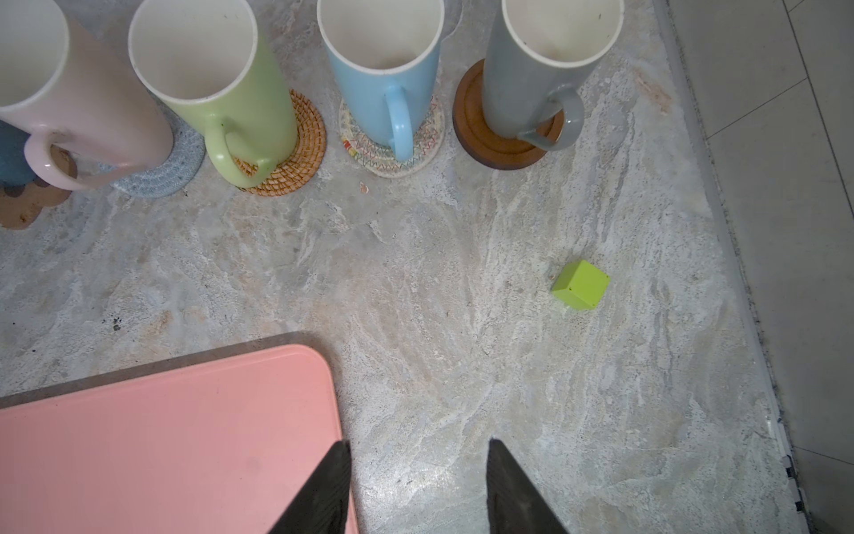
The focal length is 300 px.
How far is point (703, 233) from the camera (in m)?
0.298
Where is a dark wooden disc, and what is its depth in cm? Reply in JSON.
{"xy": [502, 152], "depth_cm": 29.3}
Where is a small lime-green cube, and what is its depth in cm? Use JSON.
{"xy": [579, 286], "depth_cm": 26.1}
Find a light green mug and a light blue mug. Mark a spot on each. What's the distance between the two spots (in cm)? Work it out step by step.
Light green mug: pixel (203, 60), depth ≈ 22.8 cm
Light blue mug: pixel (380, 36), depth ≈ 23.9 cm
Difference across the image ≈ 13.6 cm
Depth difference = 23.9 - 22.8 = 1.1 cm
Distance = sqrt(difference across the image^2 + depth difference^2) = sqrt(13.6^2 + 1.1^2) = 13.6 cm
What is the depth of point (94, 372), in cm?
28.3
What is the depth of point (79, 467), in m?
0.270
